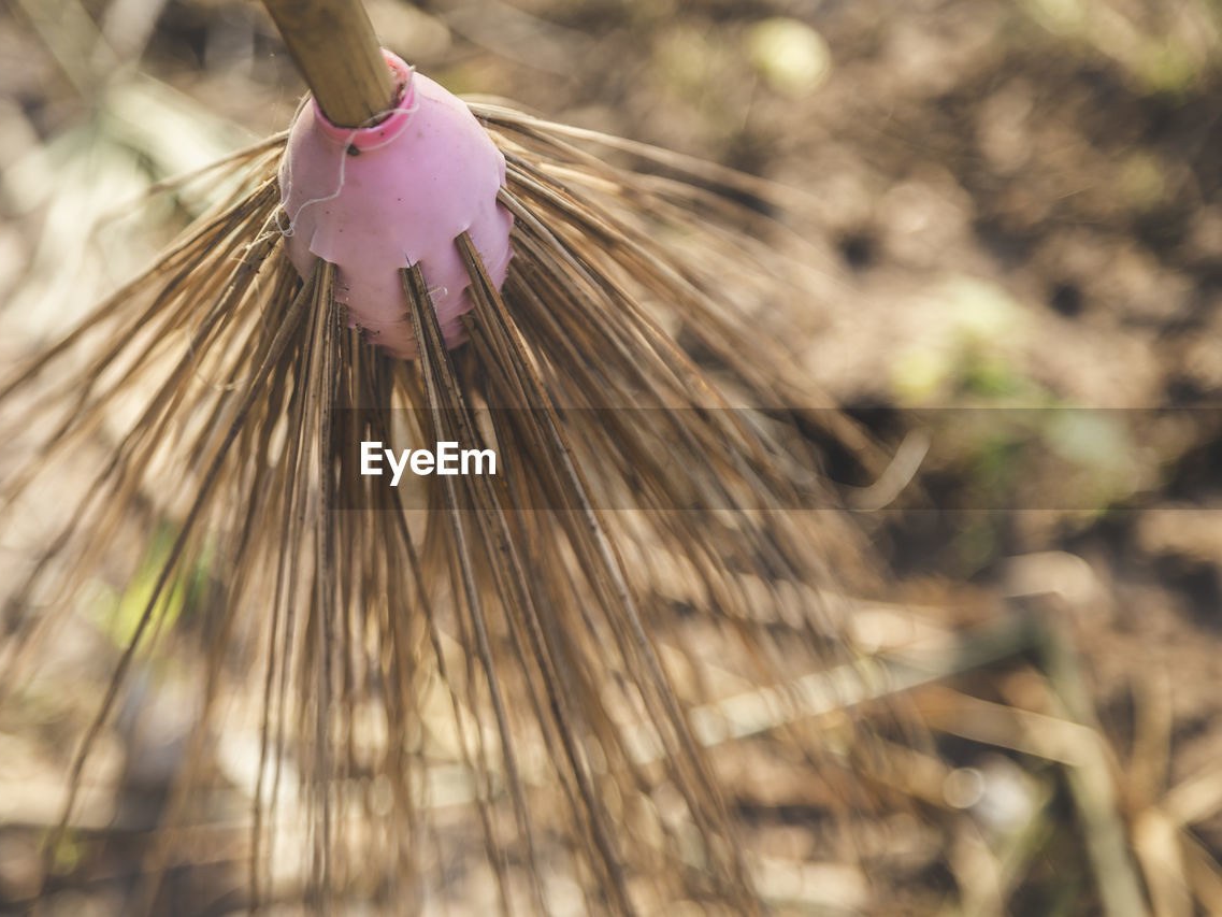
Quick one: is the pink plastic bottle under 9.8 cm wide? Yes
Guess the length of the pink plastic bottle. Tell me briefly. The estimate for the length of the pink plastic bottle is 9.5 cm.
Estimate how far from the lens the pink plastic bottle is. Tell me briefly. The pink plastic bottle has a depth from the camera of 34.6 cm.
